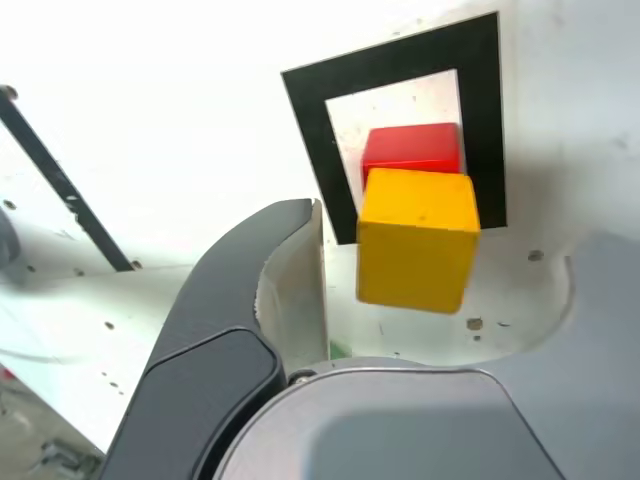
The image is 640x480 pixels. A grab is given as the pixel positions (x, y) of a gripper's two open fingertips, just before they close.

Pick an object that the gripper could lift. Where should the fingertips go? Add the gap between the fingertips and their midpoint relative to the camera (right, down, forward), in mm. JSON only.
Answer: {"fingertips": [[337, 221], [497, 220]], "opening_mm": 66, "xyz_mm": [41, -8, 165]}

